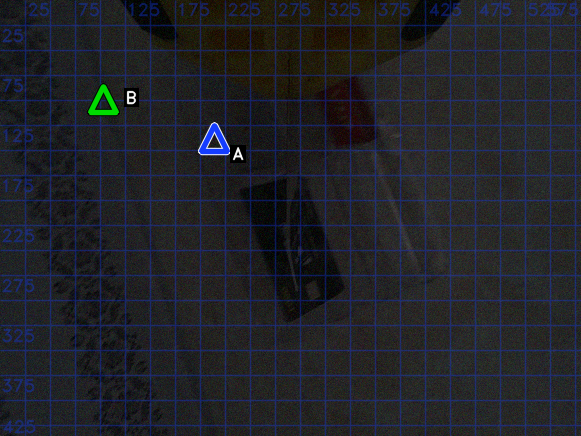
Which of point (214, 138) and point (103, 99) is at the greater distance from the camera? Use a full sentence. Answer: Ranking point (214, 138) and point (103, 99) by depth, the farther comes out as point (103, 99).
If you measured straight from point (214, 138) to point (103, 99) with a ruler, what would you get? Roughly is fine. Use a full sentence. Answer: Measured in 3D, the distance from point (214, 138) to point (103, 99) is 20 cm.
